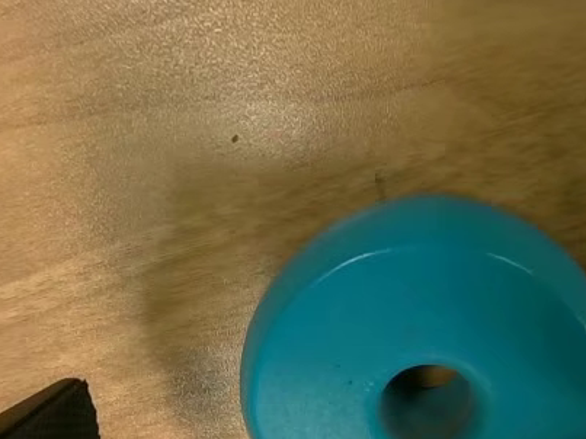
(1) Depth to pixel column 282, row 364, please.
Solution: Roughly 89mm
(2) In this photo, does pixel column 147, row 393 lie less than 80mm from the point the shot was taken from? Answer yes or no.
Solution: No
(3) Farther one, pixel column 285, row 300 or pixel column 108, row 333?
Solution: Pixel column 108, row 333
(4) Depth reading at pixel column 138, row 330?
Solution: Roughly 115mm
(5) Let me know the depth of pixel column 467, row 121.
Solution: Roughly 92mm
